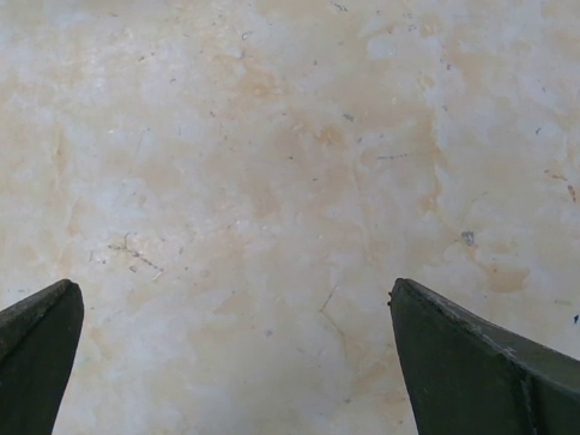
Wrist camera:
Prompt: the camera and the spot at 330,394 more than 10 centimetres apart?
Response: Yes.

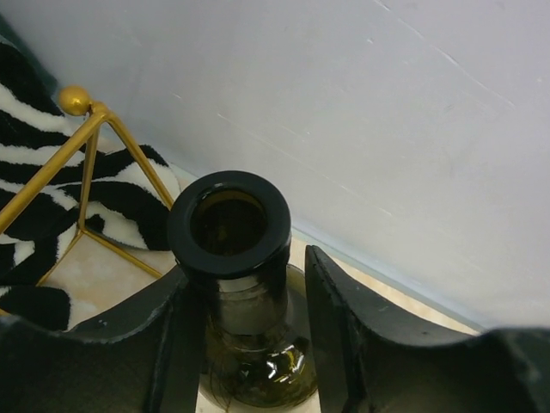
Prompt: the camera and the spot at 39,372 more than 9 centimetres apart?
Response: No.

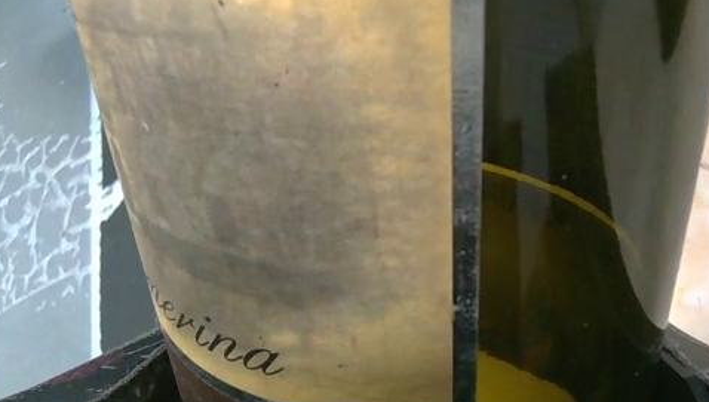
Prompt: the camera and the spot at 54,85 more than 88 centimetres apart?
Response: No.

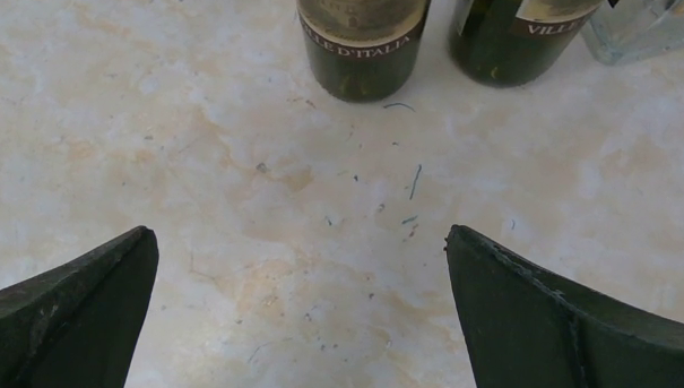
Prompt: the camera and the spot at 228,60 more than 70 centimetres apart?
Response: No.

